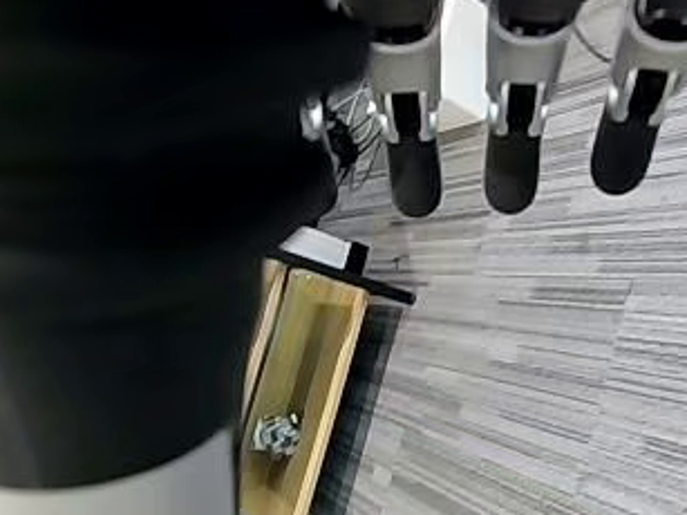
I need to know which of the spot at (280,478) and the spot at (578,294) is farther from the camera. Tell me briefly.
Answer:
The spot at (280,478), I'd say.
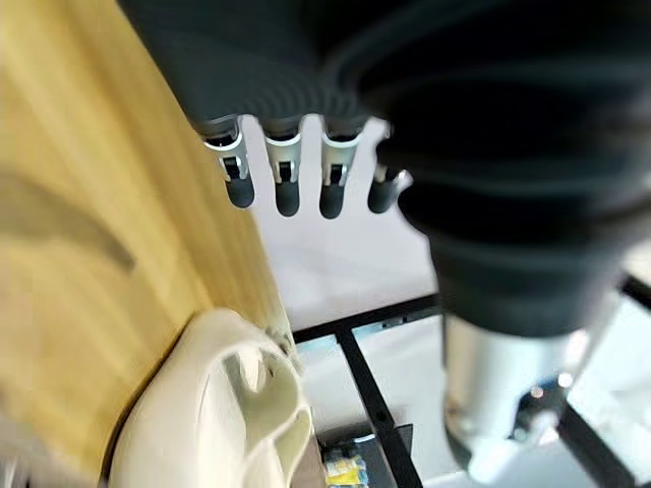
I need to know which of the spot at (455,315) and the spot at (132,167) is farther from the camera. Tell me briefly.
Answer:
The spot at (132,167), I'd say.
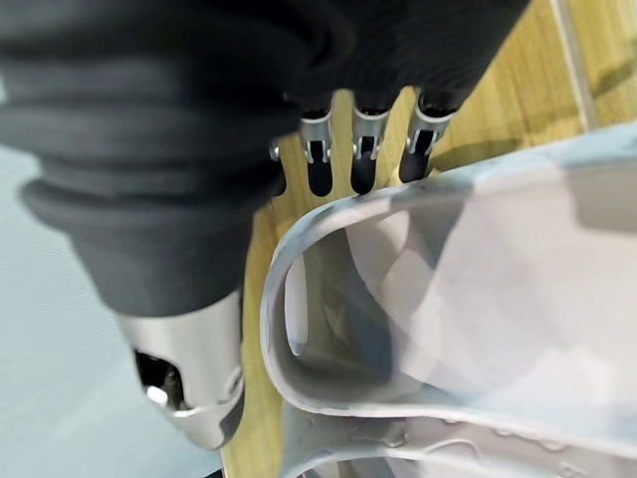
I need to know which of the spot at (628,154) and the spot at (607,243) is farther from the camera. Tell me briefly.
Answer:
The spot at (607,243), I'd say.
